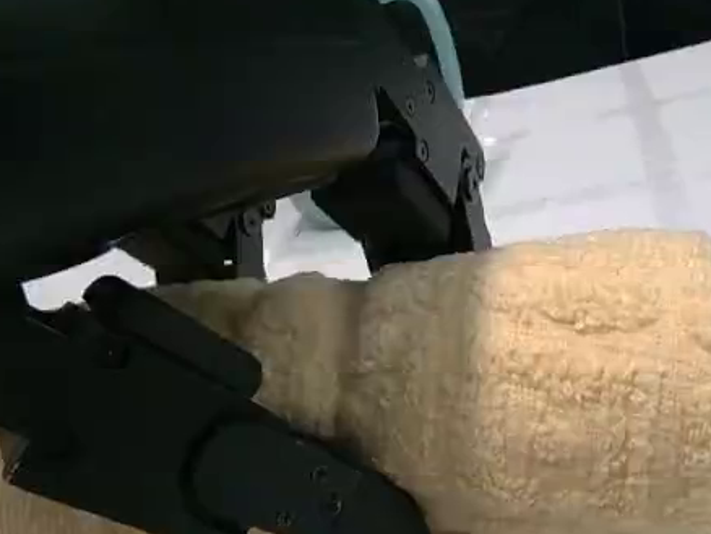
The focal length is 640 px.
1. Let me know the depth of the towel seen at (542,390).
103 mm
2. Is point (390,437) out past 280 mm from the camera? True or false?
false
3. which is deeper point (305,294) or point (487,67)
point (487,67)
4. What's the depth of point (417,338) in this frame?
113 mm
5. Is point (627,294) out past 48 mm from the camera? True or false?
true
